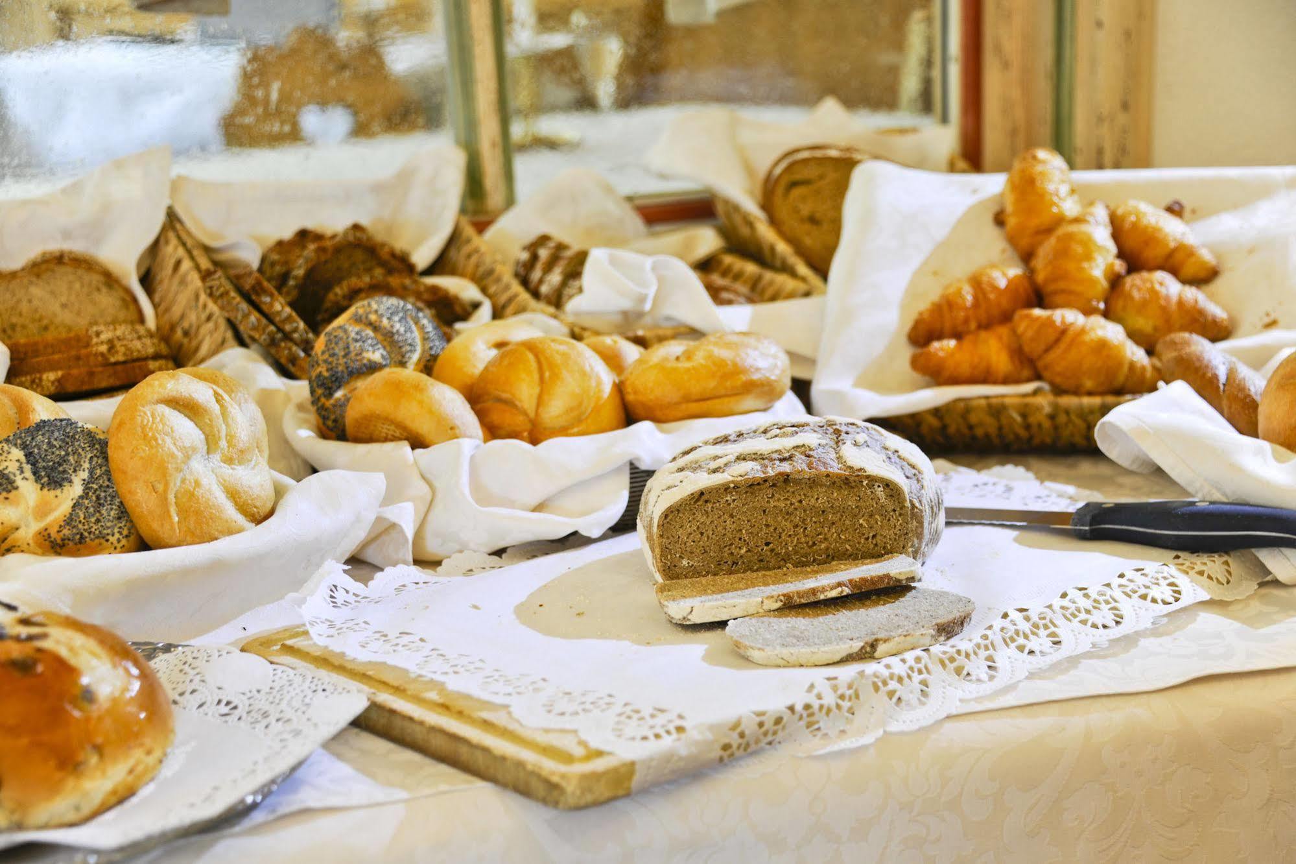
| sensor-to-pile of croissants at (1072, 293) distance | 119.0 cm. |
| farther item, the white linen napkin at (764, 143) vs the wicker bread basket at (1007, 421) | The white linen napkin. |
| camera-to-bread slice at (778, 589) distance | 84.6 cm. |
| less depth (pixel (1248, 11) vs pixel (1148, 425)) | Pixel (1148, 425). |
